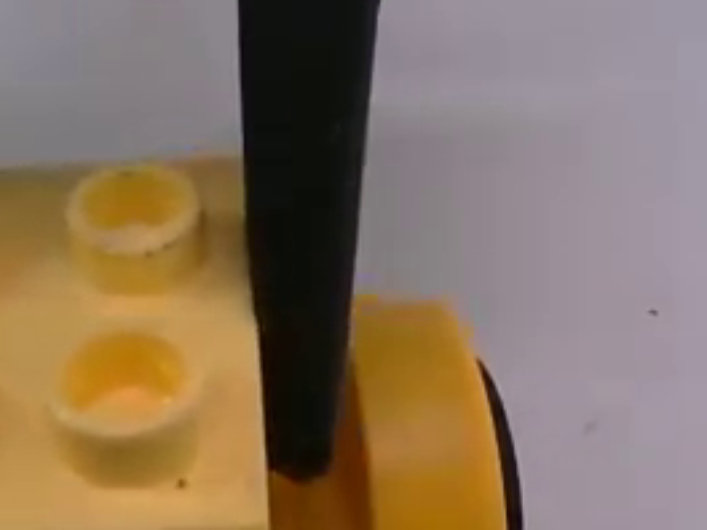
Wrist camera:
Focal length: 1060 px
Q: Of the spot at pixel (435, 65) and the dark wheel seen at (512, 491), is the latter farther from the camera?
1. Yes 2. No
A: 2
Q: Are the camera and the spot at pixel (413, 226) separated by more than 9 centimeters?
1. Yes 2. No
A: 1
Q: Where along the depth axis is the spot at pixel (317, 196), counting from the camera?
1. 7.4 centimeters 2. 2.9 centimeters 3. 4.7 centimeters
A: 1
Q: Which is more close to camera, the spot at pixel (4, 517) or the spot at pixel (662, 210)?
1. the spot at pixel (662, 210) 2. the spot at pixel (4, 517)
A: 2
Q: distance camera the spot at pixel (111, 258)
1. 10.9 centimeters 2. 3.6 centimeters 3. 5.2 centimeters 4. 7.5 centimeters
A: 4
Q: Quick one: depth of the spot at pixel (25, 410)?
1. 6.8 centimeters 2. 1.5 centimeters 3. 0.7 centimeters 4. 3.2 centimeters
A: 1
